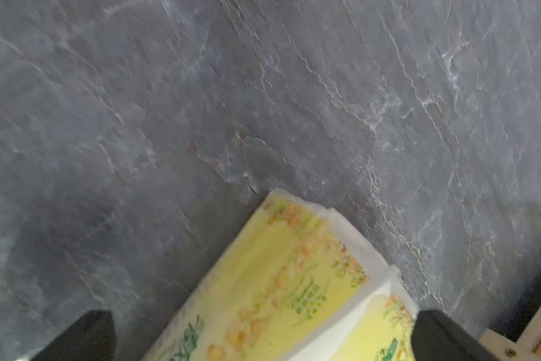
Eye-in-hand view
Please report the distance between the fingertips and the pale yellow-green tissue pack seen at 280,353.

roughly 13 millimeters

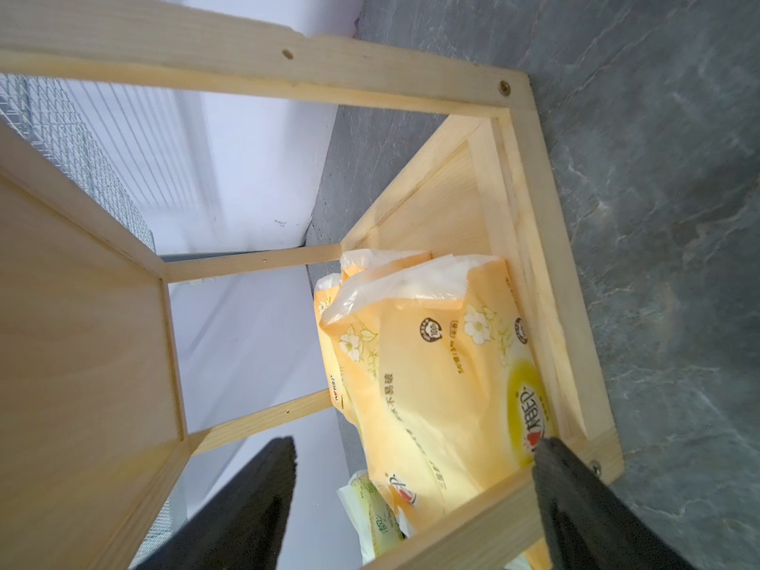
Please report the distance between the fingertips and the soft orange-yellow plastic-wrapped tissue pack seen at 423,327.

roughly 52 millimeters

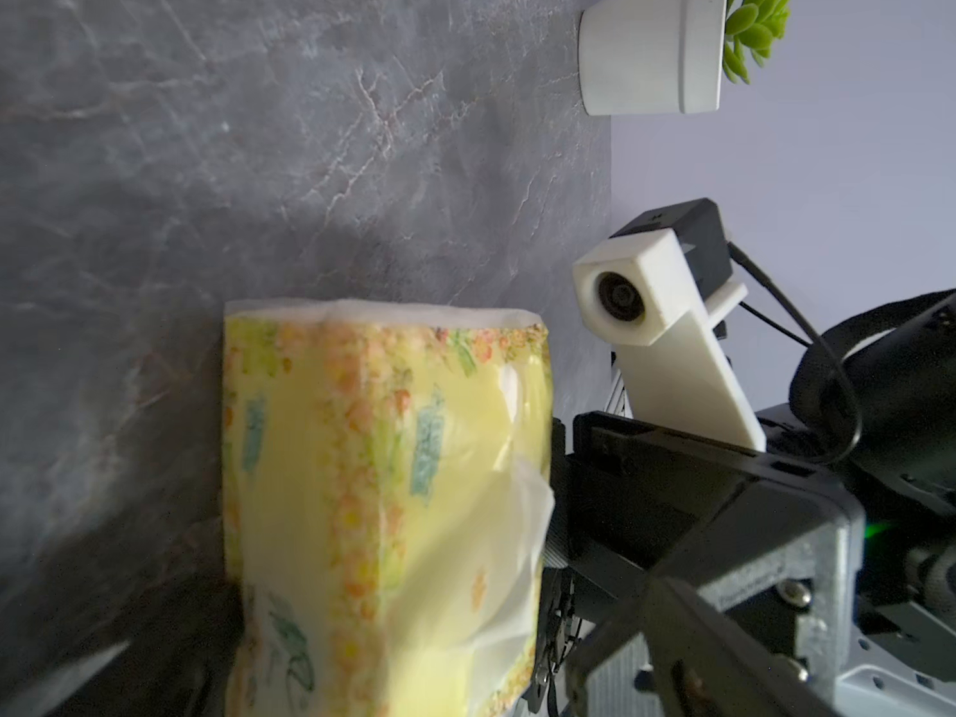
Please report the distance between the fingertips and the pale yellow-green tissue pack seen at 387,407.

roughly 48 millimeters

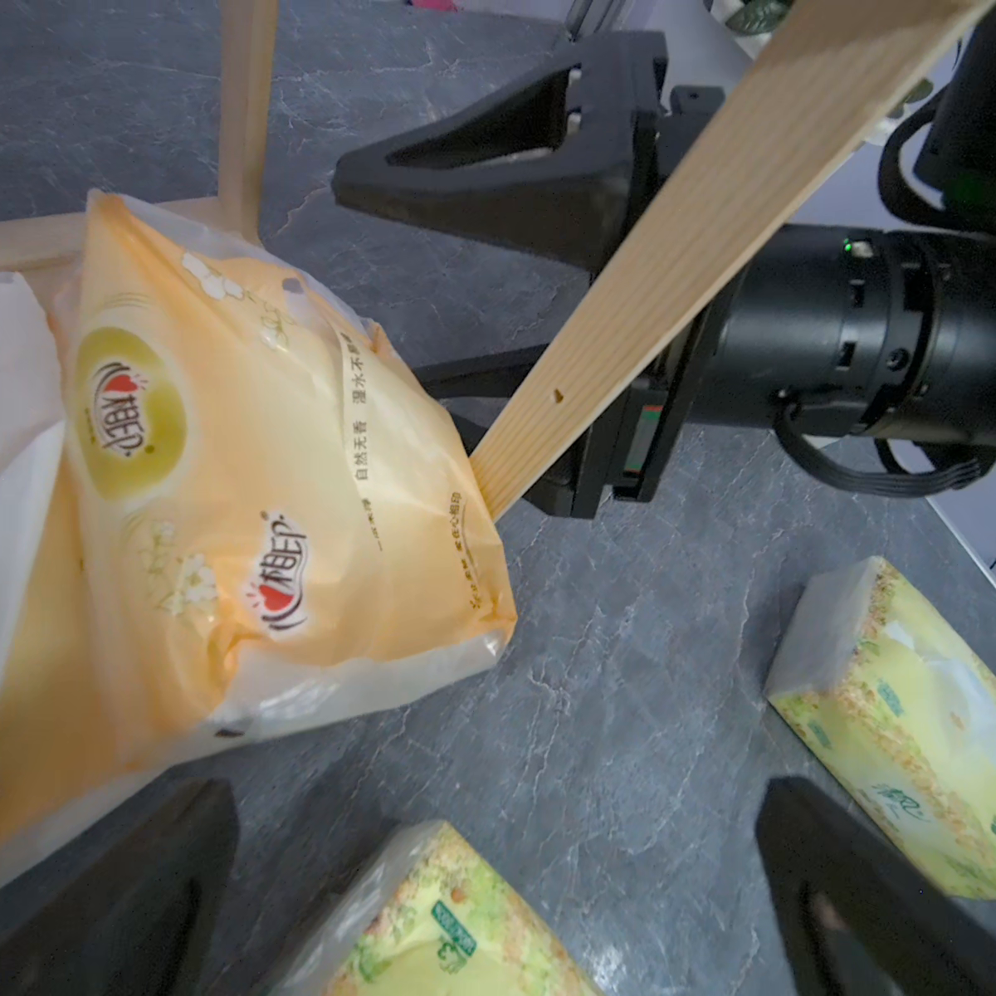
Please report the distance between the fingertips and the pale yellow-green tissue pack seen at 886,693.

roughly 238 millimeters

